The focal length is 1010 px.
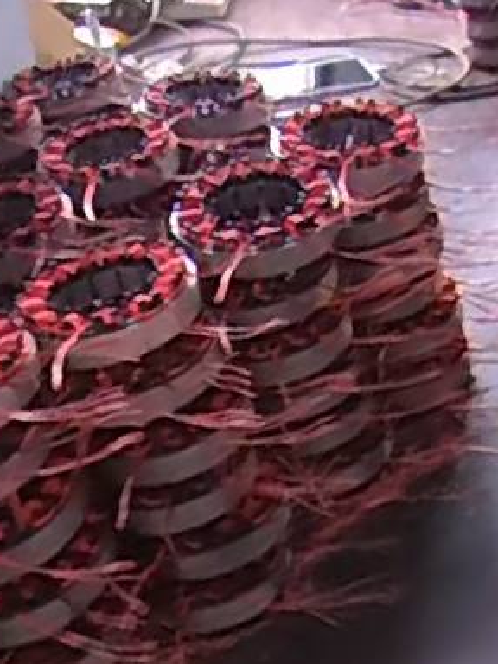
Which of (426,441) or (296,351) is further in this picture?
(426,441)

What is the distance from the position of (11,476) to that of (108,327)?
0.249 ft

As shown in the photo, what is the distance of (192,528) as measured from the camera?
0.506 meters

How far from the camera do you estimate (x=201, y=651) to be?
0.534m

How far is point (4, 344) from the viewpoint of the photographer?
44.7cm

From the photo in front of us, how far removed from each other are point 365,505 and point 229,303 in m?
0.160

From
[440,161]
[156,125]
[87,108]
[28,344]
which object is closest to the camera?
[28,344]

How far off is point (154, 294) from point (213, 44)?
986mm

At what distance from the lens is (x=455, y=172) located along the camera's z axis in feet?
3.034

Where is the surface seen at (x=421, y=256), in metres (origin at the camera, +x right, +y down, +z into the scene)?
(0.101, -0.044, 0.589)

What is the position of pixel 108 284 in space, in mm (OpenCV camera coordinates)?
(-73, -25, 523)

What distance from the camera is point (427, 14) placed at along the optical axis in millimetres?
1339

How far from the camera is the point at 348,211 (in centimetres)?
51.3

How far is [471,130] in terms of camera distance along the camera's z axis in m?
1.018

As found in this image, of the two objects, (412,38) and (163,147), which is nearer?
(163,147)

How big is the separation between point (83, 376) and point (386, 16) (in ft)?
3.372

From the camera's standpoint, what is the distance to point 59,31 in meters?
1.245

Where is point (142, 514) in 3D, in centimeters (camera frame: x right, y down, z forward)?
(-5.1, 8.6, 49.5)

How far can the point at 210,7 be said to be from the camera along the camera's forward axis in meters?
1.528

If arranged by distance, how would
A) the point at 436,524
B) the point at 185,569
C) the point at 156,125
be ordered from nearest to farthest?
the point at 185,569, the point at 436,524, the point at 156,125

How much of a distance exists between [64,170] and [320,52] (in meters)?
0.781

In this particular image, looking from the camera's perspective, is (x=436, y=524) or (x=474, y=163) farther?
(x=474, y=163)

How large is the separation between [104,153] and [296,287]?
0.209 m
